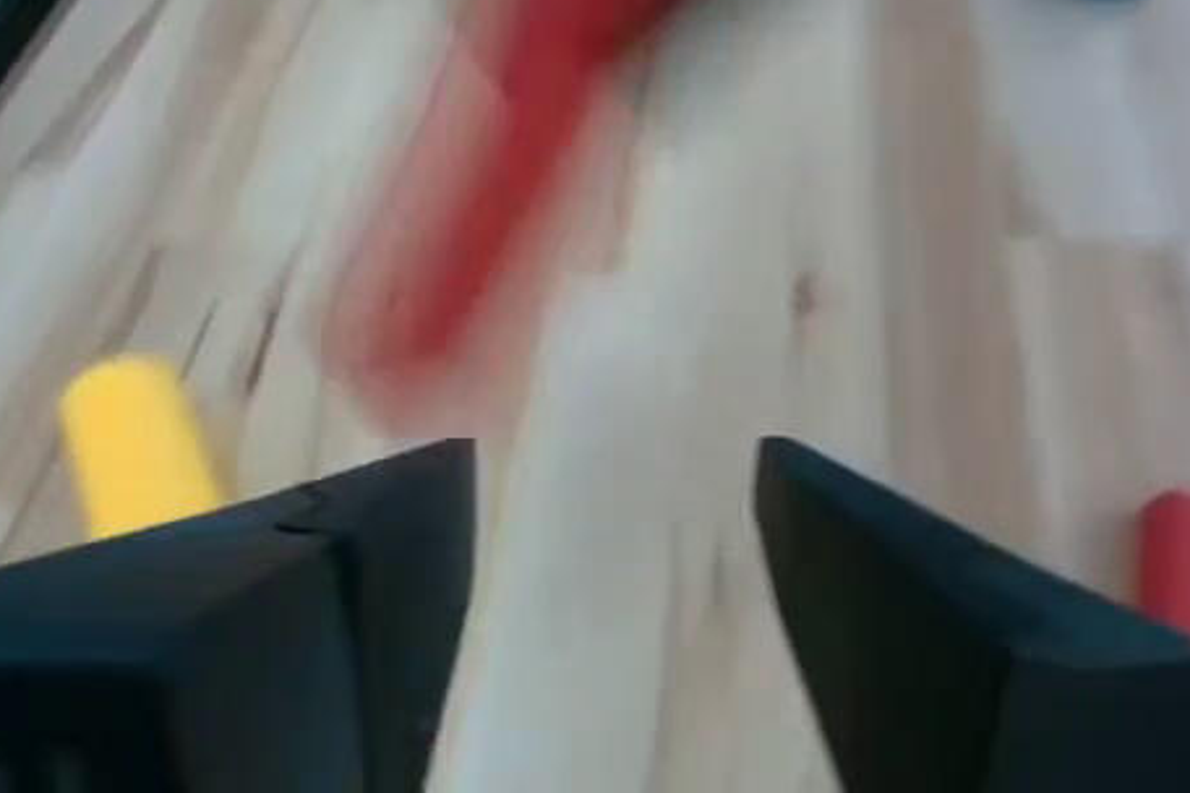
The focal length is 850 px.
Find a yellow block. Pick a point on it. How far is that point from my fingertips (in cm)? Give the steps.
Where the fingertips would meet: pixel (616, 479), depth ≈ 11.0 cm
Yellow block: pixel (150, 483), depth ≈ 19.9 cm
Ahead = object depth - fingertip depth = 19.9 - 11.0 = 8.9 cm
Right of the fingertips ≈ -10.2 cm
Down from the fingertips ≈ 1.7 cm
Total distance = sqrt(ahead^2 + right^2 + down^2) = sqrt(8.9^2 + (-10.2)^2 + 1.7^2) = 13.6 cm
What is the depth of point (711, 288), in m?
0.242
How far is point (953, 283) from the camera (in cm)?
23.5
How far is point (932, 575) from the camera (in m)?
0.068
